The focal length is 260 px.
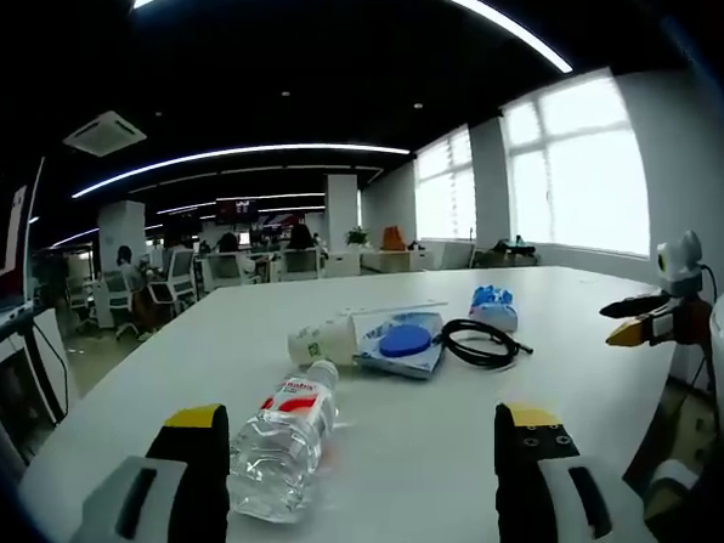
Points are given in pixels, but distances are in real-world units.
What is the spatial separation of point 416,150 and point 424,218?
1475 millimetres

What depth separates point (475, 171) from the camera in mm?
3276

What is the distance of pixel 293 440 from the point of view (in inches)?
5.32

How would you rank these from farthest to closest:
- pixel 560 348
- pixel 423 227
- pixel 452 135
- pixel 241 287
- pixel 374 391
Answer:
pixel 423 227 > pixel 452 135 > pixel 241 287 > pixel 560 348 > pixel 374 391

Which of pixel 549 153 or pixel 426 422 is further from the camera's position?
pixel 549 153

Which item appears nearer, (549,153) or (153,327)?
(549,153)

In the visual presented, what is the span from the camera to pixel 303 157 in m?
5.02

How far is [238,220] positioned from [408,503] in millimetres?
5966

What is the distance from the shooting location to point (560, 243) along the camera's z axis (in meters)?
1.99

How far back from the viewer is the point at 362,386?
0.950 ft

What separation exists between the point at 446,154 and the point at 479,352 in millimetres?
4482

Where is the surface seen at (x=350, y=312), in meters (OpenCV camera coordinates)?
(-0.029, 0.101, 0.622)

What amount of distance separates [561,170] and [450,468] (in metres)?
2.85

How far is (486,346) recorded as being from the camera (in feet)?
1.22

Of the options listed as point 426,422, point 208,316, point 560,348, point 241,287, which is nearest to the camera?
point 426,422

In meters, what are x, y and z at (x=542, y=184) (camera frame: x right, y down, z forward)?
(1.952, -0.988, 2.159)

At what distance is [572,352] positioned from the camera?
29.4cm

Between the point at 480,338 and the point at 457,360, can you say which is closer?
the point at 457,360

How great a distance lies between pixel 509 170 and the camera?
2.62 meters

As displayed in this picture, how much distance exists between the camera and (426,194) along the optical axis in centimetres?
469.4

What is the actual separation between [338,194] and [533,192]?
434.0 centimetres

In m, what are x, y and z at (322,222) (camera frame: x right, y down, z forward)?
(-0.933, -1.150, 5.930)

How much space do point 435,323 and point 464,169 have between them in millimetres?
3893
